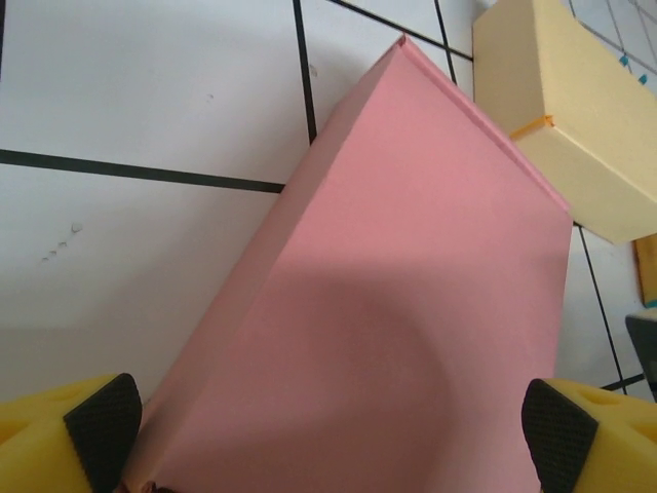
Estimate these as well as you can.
what depth is the spot at (439, 405) at
Use cm.
11.0 centimetres.

Is the spot at (307, 79) located more distant from the camera compared to the spot at (50, 277)?
Yes.

distance from camera to the spot at (341, 437), in cm?
9.0 centimetres.

The spot at (98, 52) is how far from the camera, in cm?
12.3 centimetres.

Where along the depth axis is the spot at (598, 396), counting from the camera, in cm?
7.9 centimetres.

Estimate depth: the spot at (343, 120). Use cm.
13.6 centimetres.

From the spot at (439, 405), how far is the spot at (343, 120), in cm?
9.3 centimetres.

How far from the spot at (307, 79) is the spot at (341, 437), in cm?
13.6 centimetres.

